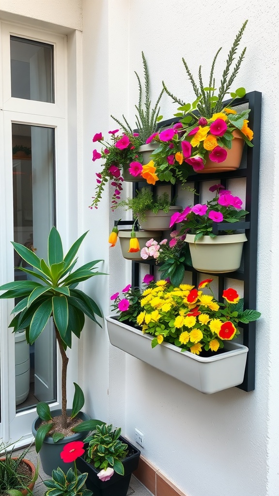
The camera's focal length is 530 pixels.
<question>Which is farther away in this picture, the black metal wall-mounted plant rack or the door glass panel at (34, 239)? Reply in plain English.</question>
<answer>The door glass panel is farther.</answer>
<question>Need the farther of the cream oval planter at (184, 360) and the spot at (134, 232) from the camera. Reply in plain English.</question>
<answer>The spot at (134, 232) lies farther out.</answer>
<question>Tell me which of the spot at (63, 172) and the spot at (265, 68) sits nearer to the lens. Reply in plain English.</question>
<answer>Should be the spot at (265, 68).</answer>
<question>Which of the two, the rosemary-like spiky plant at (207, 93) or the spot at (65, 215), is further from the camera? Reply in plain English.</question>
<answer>The spot at (65, 215), by depth.</answer>
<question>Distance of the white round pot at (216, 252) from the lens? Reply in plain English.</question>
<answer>I'd say 200 centimetres.</answer>
